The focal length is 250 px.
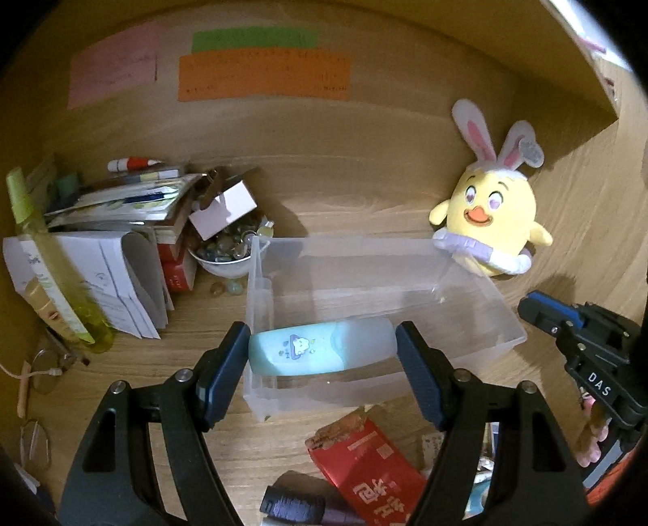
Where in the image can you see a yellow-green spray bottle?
[45, 258]

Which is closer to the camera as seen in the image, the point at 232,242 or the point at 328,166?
the point at 232,242

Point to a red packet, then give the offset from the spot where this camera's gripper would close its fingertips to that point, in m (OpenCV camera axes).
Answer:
(365, 466), offset (0.030, 0.112, 0.001)

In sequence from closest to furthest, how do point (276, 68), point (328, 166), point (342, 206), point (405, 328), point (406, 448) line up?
1. point (405, 328)
2. point (406, 448)
3. point (276, 68)
4. point (328, 166)
5. point (342, 206)

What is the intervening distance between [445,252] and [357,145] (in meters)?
0.186

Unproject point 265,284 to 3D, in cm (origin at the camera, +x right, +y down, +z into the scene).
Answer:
(-6.4, 2.5, 27.0)

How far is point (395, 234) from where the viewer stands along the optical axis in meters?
0.427

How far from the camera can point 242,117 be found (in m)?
0.251

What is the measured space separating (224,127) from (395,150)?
0.777 ft

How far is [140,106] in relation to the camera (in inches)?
7.64

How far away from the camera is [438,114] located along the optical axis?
29.6 cm

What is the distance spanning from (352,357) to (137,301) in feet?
0.640

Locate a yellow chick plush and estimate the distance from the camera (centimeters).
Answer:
(490, 217), 28.8 centimeters

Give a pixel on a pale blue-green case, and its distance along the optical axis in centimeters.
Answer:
(319, 350), 10.6 centimeters

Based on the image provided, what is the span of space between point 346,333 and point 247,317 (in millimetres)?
89

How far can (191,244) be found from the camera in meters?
0.256

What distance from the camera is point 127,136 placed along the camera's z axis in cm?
21.0

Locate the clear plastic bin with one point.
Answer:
[477,324]

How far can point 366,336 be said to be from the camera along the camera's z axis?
0.109m

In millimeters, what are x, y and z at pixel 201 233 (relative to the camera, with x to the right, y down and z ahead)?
(-134, -31, 248)

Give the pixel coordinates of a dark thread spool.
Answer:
(291, 506)

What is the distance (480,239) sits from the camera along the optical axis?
0.980ft

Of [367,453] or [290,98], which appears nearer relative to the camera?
[367,453]
